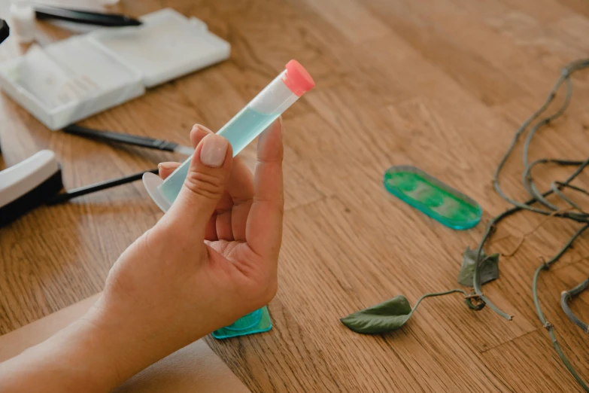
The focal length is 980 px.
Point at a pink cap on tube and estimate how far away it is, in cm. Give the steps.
Pixel: (297, 78)
Endpoints: (288, 62), (305, 92)
Apparent size = √((305 - 288)² + (92 - 62)²) = 34 px
Real size ≈ 1.8 cm
Distance = focal length · real size / apparent size = 980 · 1.8 / 34 = 51.9 cm
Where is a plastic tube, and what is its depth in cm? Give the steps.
Pixel: (241, 126)
Endpoints: (153, 199), (307, 72)
Apparent size = √((307 - 153)² + (199 - 72)²) = 200 px
Real size ≈ 10.8 cm
Distance = focal length · real size / apparent size = 980 · 10.8 / 200 = 52.9 cm
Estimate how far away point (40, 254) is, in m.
0.618
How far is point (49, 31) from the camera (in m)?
0.808
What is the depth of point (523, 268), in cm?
63.9
